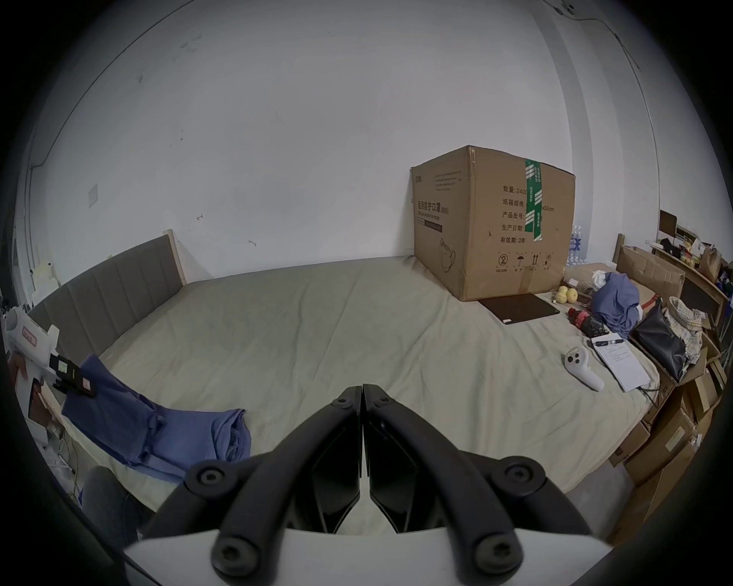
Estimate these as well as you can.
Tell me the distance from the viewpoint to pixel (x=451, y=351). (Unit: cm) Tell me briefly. 46.8 centimetres from the camera.
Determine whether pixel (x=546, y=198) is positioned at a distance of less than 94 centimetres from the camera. Yes.
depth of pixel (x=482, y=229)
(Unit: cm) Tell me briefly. Roughly 58.7 centimetres.
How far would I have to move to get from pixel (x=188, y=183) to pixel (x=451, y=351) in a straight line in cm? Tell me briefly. I get 155.5 centimetres.
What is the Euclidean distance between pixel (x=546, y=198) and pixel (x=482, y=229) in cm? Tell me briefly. About 31.5 centimetres apart.
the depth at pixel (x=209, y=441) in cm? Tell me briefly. I'd say 25.7 centimetres.
